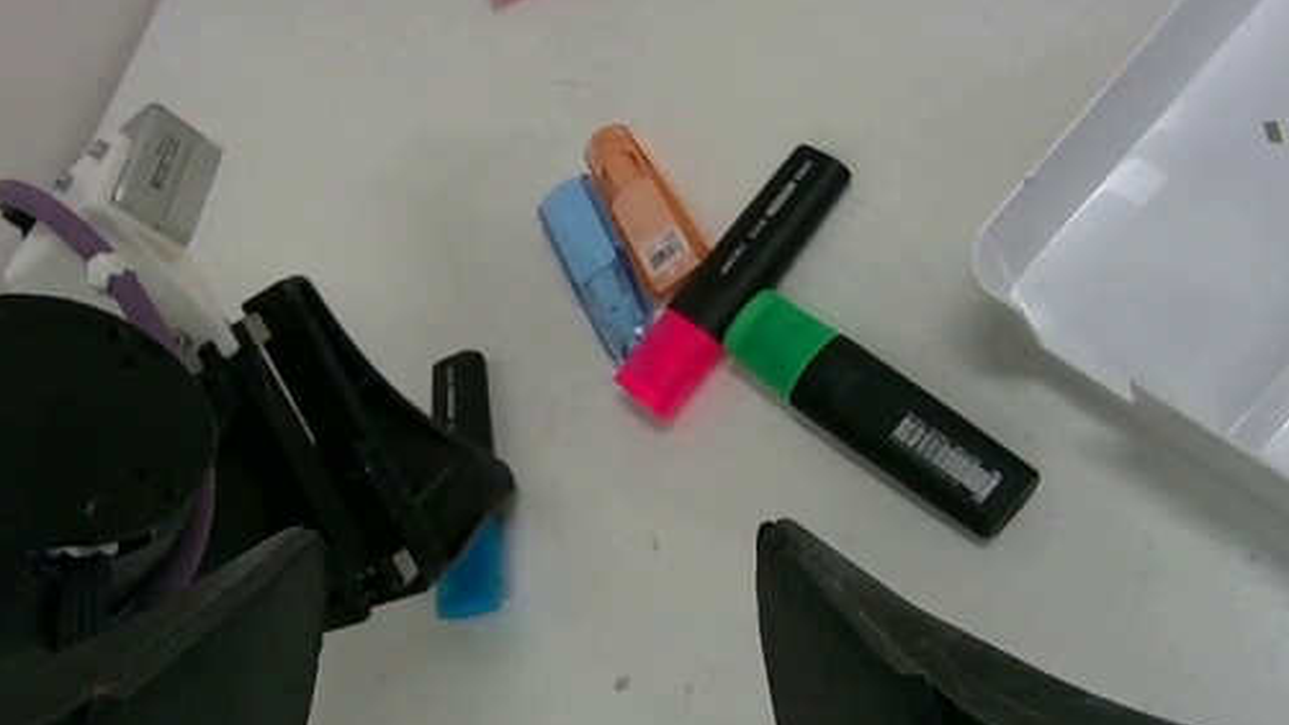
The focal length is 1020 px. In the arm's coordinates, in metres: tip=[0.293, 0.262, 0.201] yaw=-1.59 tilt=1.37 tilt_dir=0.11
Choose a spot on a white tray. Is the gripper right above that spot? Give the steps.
White tray: pixel (1197, 250)
Spot straight below the gripper: (910, 715)
Offset right in the picture: about 0.100 m
Offset up in the picture: about 0.111 m
Picture right, in the arm's axes = (cos(yaw), sin(yaw)) = (cos(-1.59), sin(-1.59)) = (-0.019, -1.000)
Picture up, in the arm's axes = (-sin(yaw), cos(yaw)) = (1.000, -0.019)
Move = offset right * picture right + offset up * picture up = 0.100 * (-0.019, -1.000) + 0.111 * (1.000, -0.019) = (0.109, -0.102) m
New position = tip + move = (0.293, 0.262) + (0.109, -0.102) = (0.402, 0.160) m
Distance to move = sqrt(0.109^2 + (-0.102)^2) = 0.149 m
Lined up (within 0.02 m)? 0.149 >= 0.02, so no
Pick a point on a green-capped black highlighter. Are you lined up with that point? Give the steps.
Green-capped black highlighter: pixel (847, 392)
Spot straight below the gripper: (910, 715)
Offset right in the picture: about 0.001 m
Offset up in the picture: about 0.091 m
Picture right, in the arm's axes = (cos(yaw), sin(yaw)) = (cos(-1.59), sin(-1.59)) = (-0.019, -1.000)
Picture up, in the arm's axes = (-sin(yaw), cos(yaw)) = (1.000, -0.019)
Move = offset right * picture right + offset up * picture up = 0.001 * (-0.019, -1.000) + 0.091 * (1.000, -0.019) = (0.091, -0.003) m
New position = tip + move = (0.293, 0.262) + (0.091, -0.003) = (0.384, 0.259) m
Distance to move = sqrt(0.091^2 + (-0.003)^2) = 0.091 m
Lined up (within 0.02 m)? 0.091 >= 0.02, so no
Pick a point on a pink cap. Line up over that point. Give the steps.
Pink cap: pixel (677, 356)
Spot straight below the gripper: (910, 715)
Offset right in the picture: about -0.053 m
Offset up in the picture: about 0.121 m
Picture right, in the arm's axes = (cos(yaw), sin(yaw)) = (cos(-1.59), sin(-1.59)) = (-0.019, -1.000)
Picture up, in the arm's axes = (-sin(yaw), cos(yaw)) = (1.000, -0.019)
Move = offset right * picture right + offset up * picture up = -0.053 * (-0.019, -1.000) + 0.121 * (1.000, -0.019) = (0.122, 0.051) m
New position = tip + move = (0.293, 0.262) + (0.122, 0.051) = (0.415, 0.313) m
Distance to move = sqrt(0.122^2 + 0.051^2) = 0.132 m
Lined up before moving (within 0.02 m)? 0.132 >= 0.02, so no
